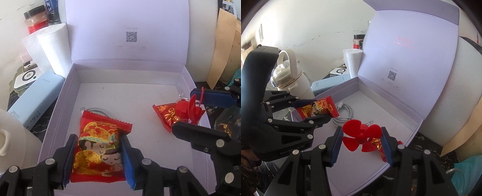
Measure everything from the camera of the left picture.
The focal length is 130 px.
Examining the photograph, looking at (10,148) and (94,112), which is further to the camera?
(94,112)

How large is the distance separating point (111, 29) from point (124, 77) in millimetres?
97

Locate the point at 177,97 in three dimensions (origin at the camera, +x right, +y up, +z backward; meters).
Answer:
(0.118, 0.002, -0.244)

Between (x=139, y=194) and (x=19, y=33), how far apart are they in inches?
18.76

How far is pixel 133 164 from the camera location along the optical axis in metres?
0.07

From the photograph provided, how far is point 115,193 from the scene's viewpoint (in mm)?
139

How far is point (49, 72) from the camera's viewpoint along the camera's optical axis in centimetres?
25.3

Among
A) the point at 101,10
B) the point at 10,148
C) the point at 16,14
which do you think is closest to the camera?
the point at 10,148

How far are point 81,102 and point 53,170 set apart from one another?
177 millimetres

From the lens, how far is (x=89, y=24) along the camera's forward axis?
0.19 m

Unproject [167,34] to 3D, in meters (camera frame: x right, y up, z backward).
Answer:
(0.088, 0.111, -0.195)

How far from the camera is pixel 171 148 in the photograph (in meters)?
0.18

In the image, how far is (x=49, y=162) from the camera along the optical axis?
2.55 inches

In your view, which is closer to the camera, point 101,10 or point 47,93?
point 101,10

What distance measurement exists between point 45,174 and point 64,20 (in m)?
0.23

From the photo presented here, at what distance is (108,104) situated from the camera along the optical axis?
230 millimetres

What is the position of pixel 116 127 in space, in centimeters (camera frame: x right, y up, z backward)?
(-0.3, -2.6, -11.3)

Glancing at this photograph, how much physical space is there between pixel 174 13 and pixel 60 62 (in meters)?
0.23

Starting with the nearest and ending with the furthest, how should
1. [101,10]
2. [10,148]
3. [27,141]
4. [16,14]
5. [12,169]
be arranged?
[12,169] < [10,148] < [27,141] < [101,10] < [16,14]

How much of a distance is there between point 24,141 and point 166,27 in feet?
0.88

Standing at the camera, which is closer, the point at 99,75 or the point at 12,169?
the point at 12,169

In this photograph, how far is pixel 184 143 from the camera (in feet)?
0.60

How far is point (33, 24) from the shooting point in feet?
0.72
